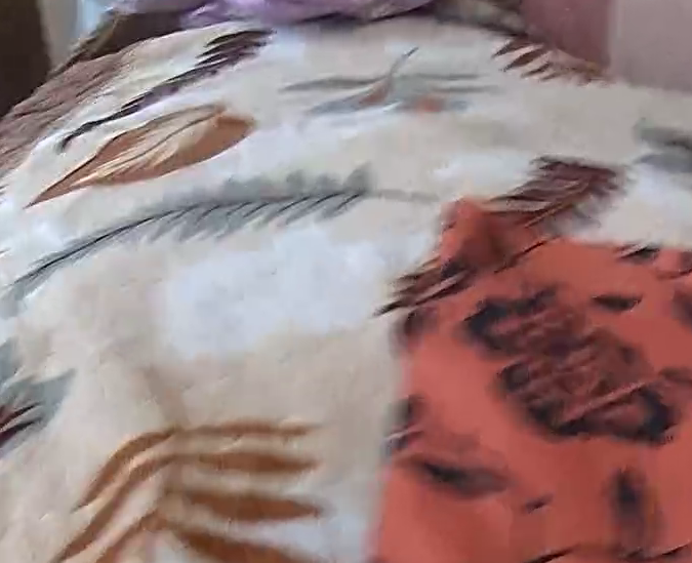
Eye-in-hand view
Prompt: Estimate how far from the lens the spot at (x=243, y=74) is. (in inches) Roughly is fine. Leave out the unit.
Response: 21

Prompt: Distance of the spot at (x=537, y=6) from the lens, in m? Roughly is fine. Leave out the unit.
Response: 0.57

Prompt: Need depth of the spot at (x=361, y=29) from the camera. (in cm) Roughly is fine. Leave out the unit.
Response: 56

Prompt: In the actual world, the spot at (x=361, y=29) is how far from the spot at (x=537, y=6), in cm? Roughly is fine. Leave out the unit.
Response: 17

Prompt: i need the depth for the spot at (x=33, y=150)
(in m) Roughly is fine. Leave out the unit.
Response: 0.49

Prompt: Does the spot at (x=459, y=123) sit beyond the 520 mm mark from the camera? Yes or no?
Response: no

